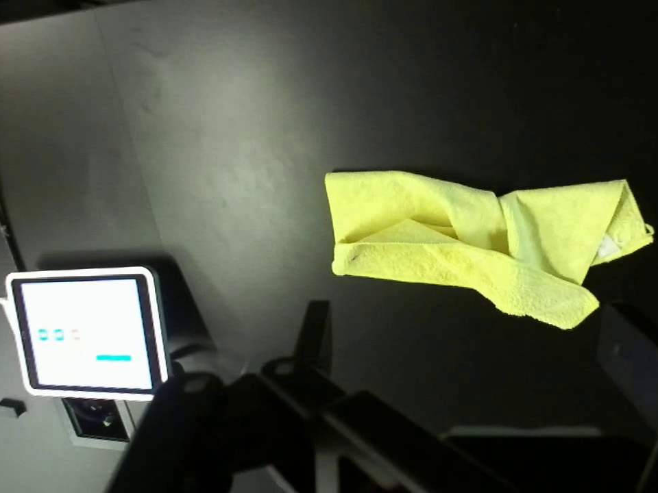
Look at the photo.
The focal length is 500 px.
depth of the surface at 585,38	44.9 centimetres
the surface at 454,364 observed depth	64.6 centimetres
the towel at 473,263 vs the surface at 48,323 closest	the towel at 473,263
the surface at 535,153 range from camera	50.5 centimetres
